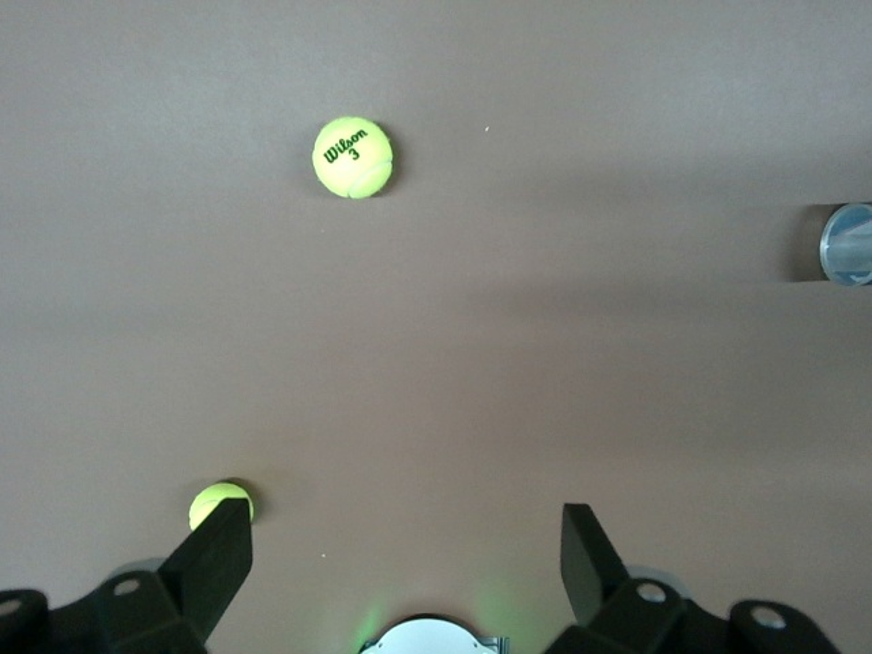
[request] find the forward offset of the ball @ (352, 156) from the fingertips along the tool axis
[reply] 28.9 cm
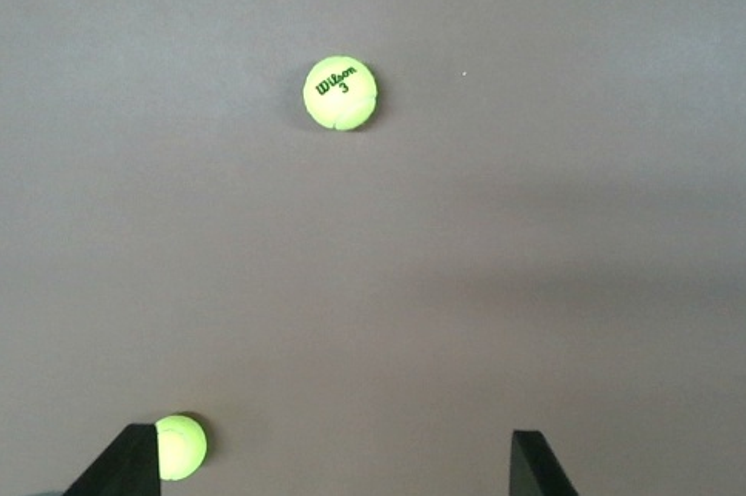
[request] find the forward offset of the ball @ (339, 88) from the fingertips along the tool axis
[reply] 39.1 cm
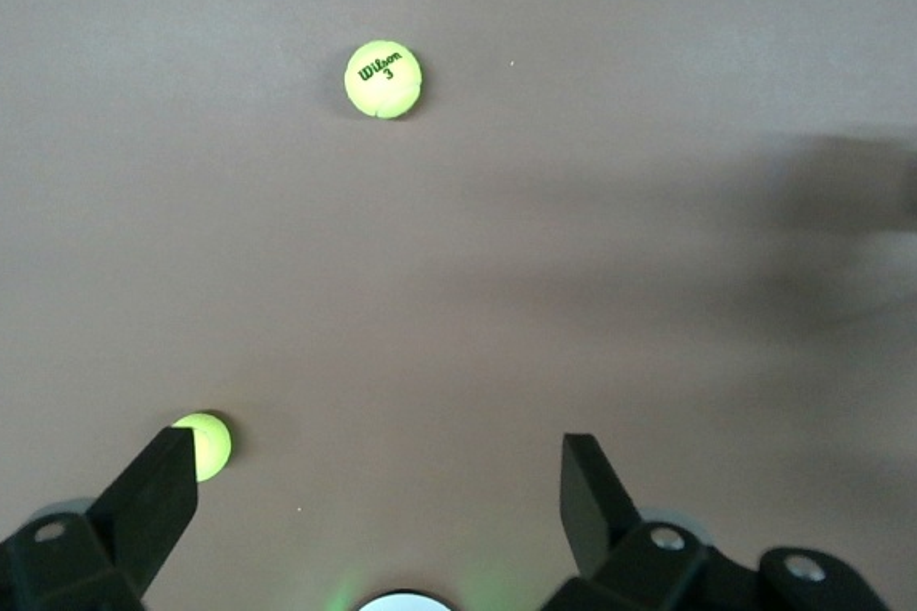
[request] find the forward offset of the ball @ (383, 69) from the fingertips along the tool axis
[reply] 38.9 cm
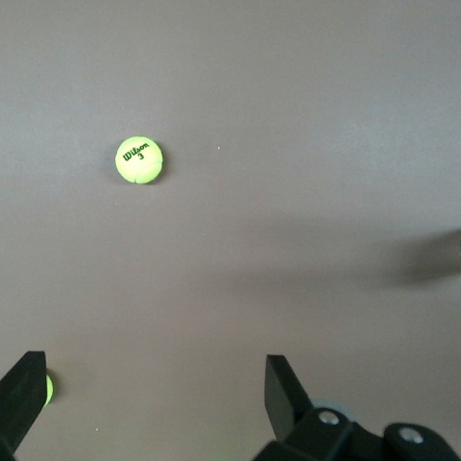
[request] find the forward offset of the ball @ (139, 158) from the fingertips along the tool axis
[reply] 37.4 cm
